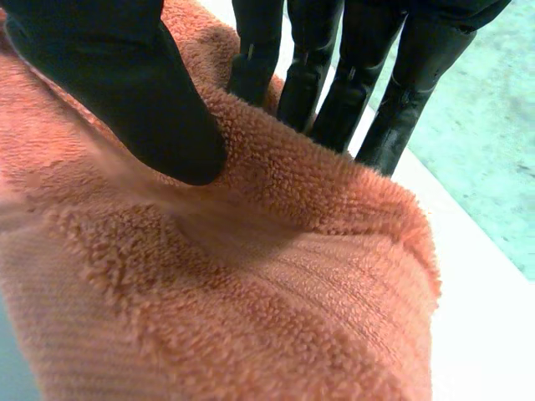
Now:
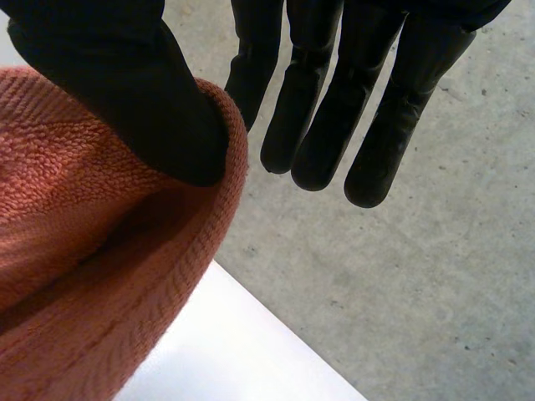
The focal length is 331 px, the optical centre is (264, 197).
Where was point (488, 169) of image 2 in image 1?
out of view
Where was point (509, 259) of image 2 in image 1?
out of view
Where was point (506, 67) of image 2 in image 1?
out of view
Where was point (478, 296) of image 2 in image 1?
out of view
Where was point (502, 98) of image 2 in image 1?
out of view
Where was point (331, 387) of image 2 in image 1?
[499, 263]
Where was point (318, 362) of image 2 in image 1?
[481, 236]
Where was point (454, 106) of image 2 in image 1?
out of view
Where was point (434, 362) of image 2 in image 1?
out of view
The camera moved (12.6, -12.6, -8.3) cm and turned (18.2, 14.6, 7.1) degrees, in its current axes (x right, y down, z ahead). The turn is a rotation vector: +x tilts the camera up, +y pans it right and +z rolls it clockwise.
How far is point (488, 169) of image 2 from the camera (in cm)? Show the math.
In image 1: out of view, so can't triangulate
Estimated depth ≈ 59.5 cm
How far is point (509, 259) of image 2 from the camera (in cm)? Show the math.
In image 1: out of view, so can't triangulate
Estimated depth ≈ 58.8 cm
